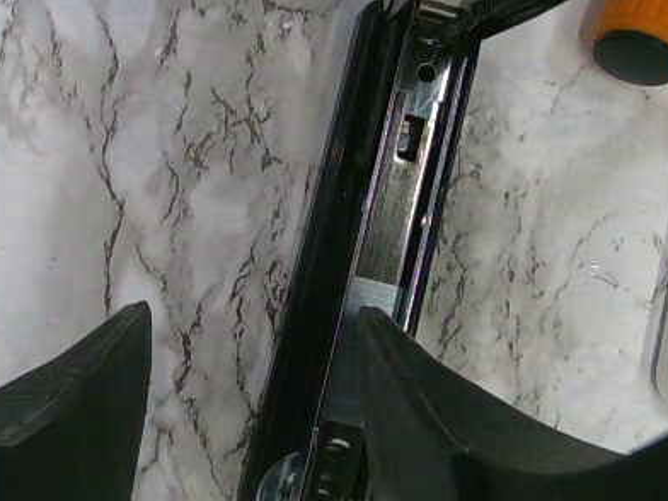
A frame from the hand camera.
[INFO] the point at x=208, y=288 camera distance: 17.8 cm
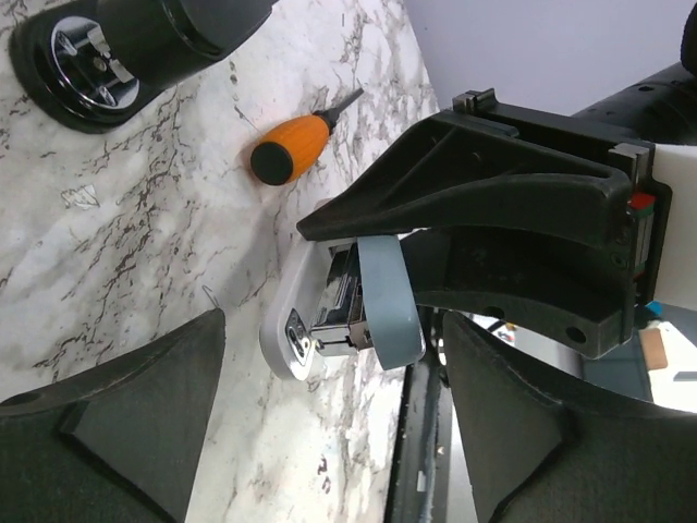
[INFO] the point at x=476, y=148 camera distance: 16.7 cm
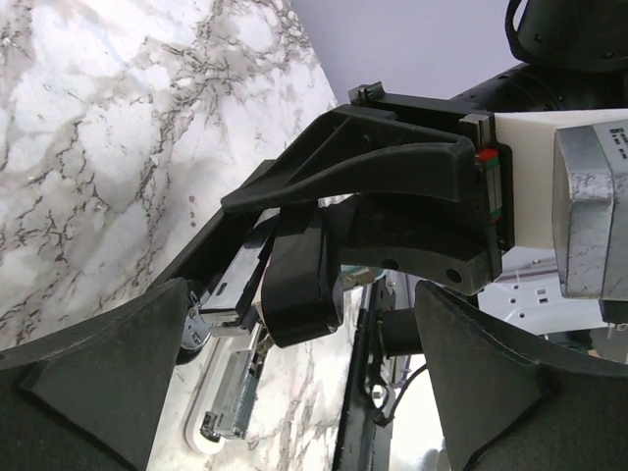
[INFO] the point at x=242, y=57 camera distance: 37.7 cm
